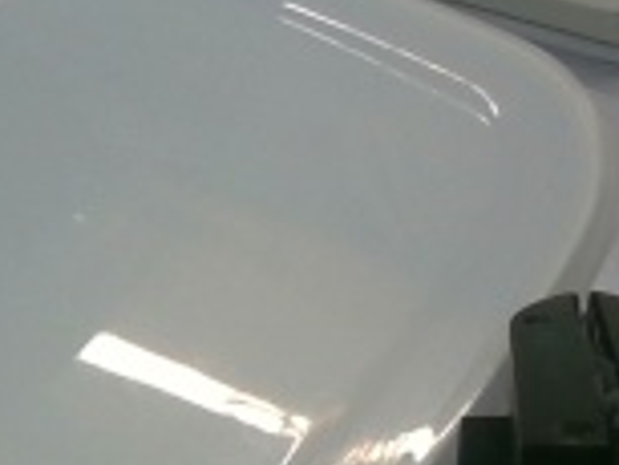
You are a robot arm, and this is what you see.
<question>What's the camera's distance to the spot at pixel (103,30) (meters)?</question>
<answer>0.232m</answer>
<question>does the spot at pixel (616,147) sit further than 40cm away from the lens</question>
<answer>no</answer>
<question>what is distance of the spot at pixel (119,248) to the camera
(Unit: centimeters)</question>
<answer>20.3cm</answer>
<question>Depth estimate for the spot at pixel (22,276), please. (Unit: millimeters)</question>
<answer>206mm</answer>
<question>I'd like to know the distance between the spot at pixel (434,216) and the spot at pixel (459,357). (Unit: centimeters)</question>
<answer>3.3cm</answer>
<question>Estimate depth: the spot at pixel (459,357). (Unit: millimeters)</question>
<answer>165mm</answer>
